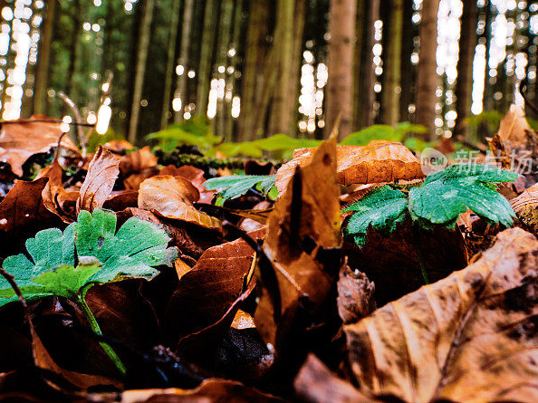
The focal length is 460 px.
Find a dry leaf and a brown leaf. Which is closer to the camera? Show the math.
Dry leaf: pixel (361, 163), depth ≈ 17.6 cm
Brown leaf: pixel (301, 249), depth ≈ 11.9 cm
Depths: 11.9 < 17.6
Closer to the camera: brown leaf
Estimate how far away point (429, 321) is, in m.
0.10
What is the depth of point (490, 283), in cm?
10.7
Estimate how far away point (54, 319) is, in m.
0.13
